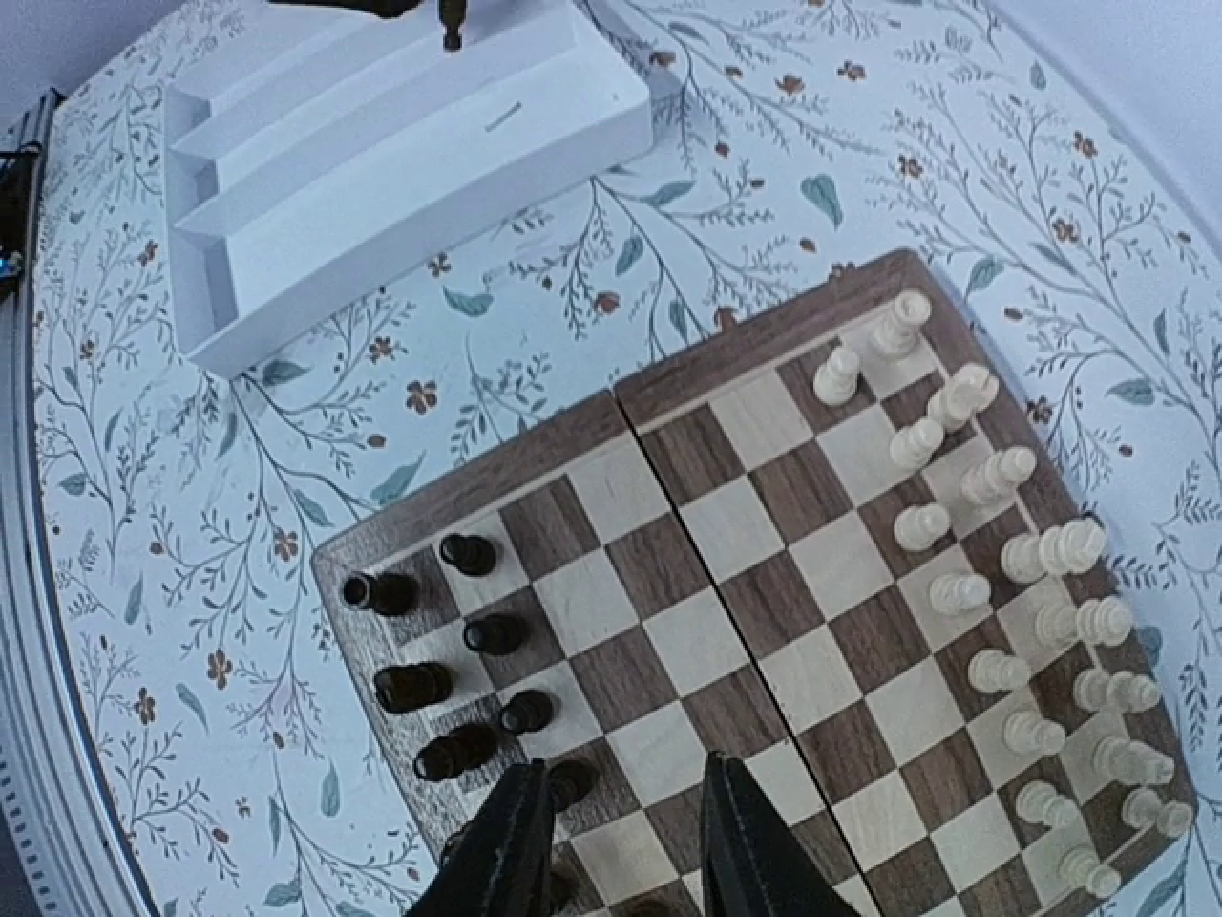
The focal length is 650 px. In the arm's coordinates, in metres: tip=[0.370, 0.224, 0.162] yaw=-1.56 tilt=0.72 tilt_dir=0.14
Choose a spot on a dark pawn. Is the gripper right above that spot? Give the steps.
Dark pawn: pixel (468, 553)
Going straight down, the gripper lands at: (662, 702)
Offset right in the picture ≈ -0.064 m
Offset up in the picture ≈ 0.053 m
Picture right, in the arm's axes = (cos(yaw), sin(yaw)) = (cos(-1.56), sin(-1.56)) = (0.011, -1.000)
Picture up, in the arm's axes = (-sin(yaw), cos(yaw)) = (1.000, 0.011)
Move = offset right · picture right + offset up · picture up = -0.064 · (0.011, -1.000) + 0.053 · (1.000, 0.011) = (0.052, 0.065) m
Goal = tip + move = (0.370, 0.224) + (0.052, 0.065) = (0.422, 0.289) m
Length of the move = √(0.052² + 0.065²) = 0.083 m
Lined up (within 0.02 m)? 0.083 ≥ 0.02, so no
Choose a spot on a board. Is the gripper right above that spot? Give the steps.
Board: pixel (707, 572)
Going straight down, the gripper lands at: (662, 702)
Offset right in the picture ≈ 0.017 m
Offset up in the picture ≈ 0.045 m
Picture right, in the arm's axes = (cos(yaw), sin(yaw)) = (cos(-1.56), sin(-1.56)) = (0.011, -1.000)
Picture up, in the arm's axes = (-sin(yaw), cos(yaw)) = (1.000, 0.011)
Move = offset right · picture right + offset up · picture up = 0.017 · (0.011, -1.000) + 0.045 · (1.000, 0.011) = (0.045, -0.017) m
Goal = tip + move = (0.370, 0.224) + (0.045, -0.017) = (0.415, 0.207) m
Length of the move = √(0.045² + (-0.017)²) = 0.048 m
Lined up (within 0.02 m)? 0.048 ≥ 0.02, so no
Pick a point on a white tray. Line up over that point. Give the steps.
White tray: pixel (340, 151)
Going straight down, the gripper lands at: (662, 702)
Offset right in the picture ≈ -0.171 m
Offset up in the picture ≈ 0.283 m
Picture right, in the arm's axes = (cos(yaw), sin(yaw)) = (cos(-1.56), sin(-1.56)) = (0.011, -1.000)
Picture up, in the arm's axes = (-sin(yaw), cos(yaw)) = (1.000, 0.011)
Move = offset right · picture right + offset up · picture up = -0.171 · (0.011, -1.000) + 0.283 · (1.000, 0.011) = (0.281, 0.174) m
Goal = tip + move = (0.370, 0.224) + (0.281, 0.174) = (0.651, 0.398) m
Length of the move = √(0.281² + 0.174²) = 0.331 m
Lined up to begin with (within 0.02 m)? 0.331 ≥ 0.02, so no
